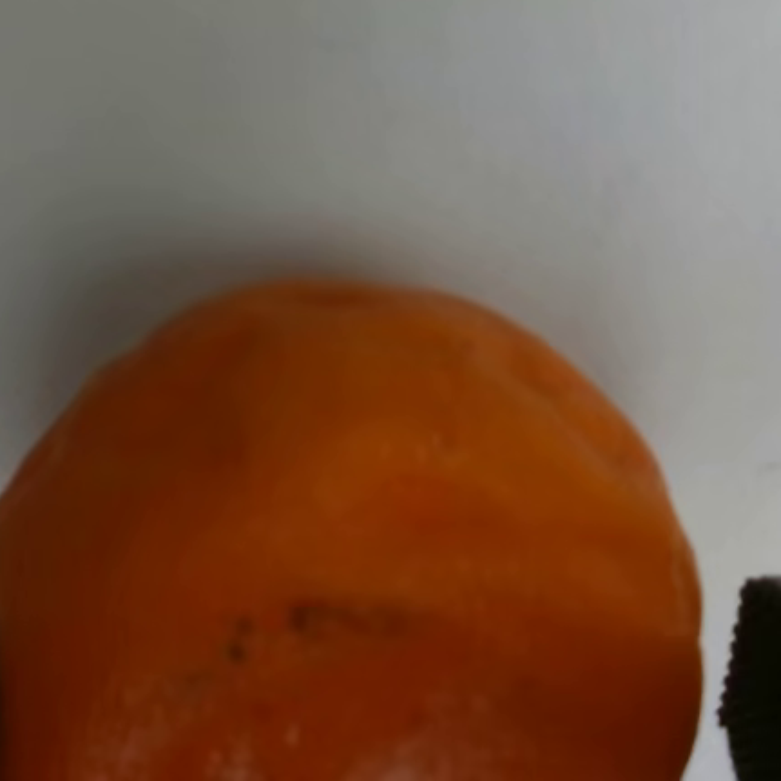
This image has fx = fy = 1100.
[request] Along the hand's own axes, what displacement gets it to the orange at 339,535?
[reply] The move is 0.2 centimetres left, 2.8 centimetres up and 2.6 centimetres back.
